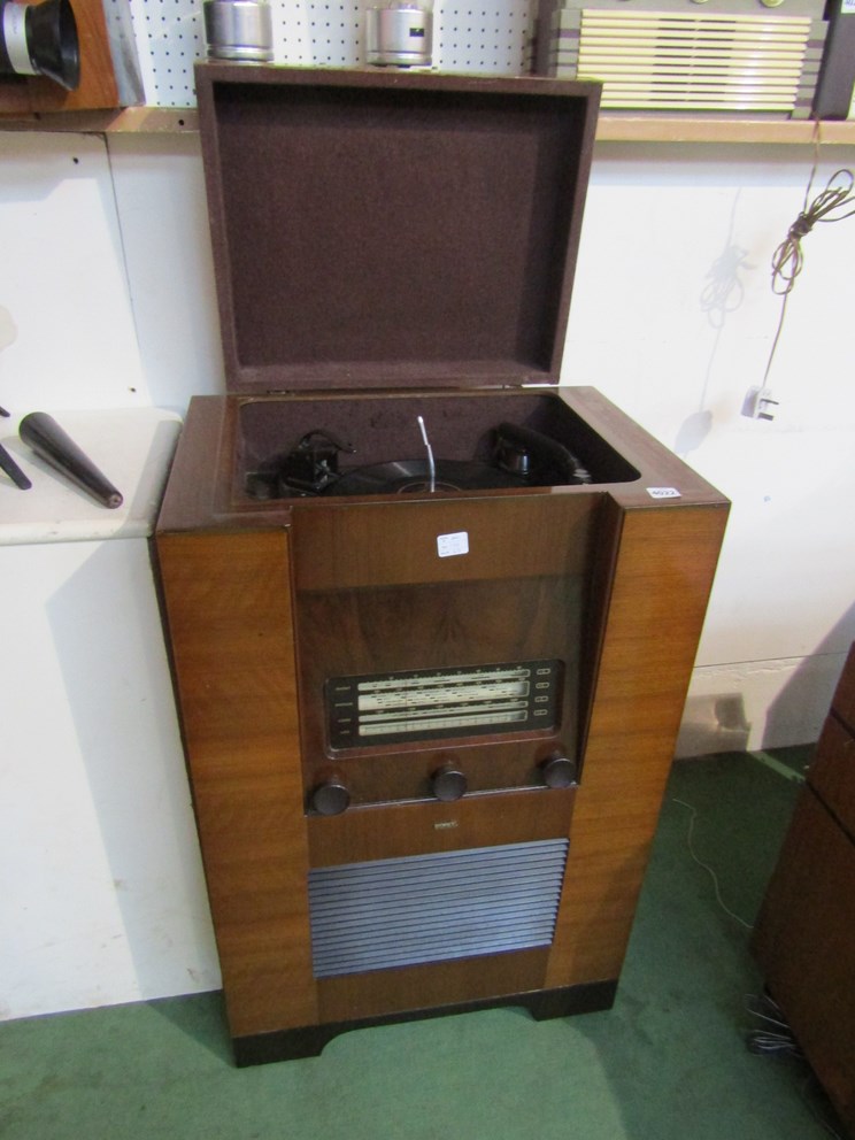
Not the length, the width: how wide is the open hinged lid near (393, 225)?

0.49 meters

